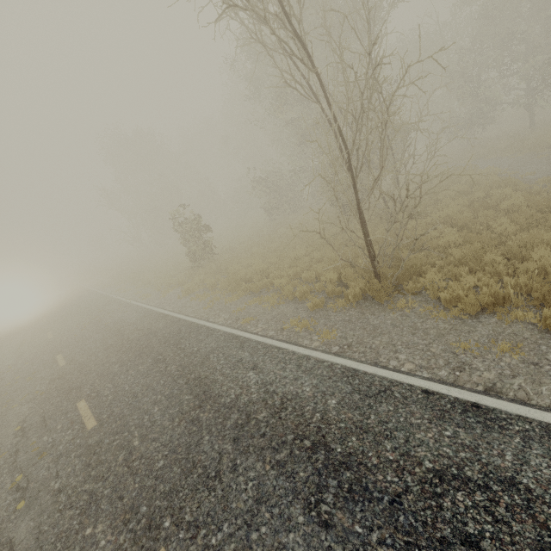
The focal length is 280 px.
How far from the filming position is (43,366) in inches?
387

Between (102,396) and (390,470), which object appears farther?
(102,396)

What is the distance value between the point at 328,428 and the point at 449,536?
1.65 m

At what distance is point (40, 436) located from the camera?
19.6 ft

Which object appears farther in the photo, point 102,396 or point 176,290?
point 176,290

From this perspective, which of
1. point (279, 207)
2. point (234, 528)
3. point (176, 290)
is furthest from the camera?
point (279, 207)

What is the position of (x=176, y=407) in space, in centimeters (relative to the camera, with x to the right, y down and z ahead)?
(-191, 256, 534)

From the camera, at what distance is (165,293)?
1438 cm

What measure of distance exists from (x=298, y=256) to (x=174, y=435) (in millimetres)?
8684

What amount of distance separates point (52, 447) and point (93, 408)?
921 mm

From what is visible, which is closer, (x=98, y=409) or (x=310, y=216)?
(x=98, y=409)

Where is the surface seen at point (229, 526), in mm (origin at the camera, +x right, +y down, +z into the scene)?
(-523, 2850, 3129)

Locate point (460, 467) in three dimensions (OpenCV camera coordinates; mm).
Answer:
(1986, 2060, 2963)

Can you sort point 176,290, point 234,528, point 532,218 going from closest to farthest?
point 234,528, point 532,218, point 176,290

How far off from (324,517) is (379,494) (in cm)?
64

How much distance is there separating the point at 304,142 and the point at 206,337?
14.3m

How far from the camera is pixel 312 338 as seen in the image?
6.36m

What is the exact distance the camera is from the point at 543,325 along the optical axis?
4484mm

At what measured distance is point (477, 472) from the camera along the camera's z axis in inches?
113

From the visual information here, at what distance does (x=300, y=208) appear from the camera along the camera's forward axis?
76.3 ft

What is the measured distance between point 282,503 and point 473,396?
9.23 feet

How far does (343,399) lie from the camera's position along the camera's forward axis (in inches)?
168

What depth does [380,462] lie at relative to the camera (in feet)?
10.7
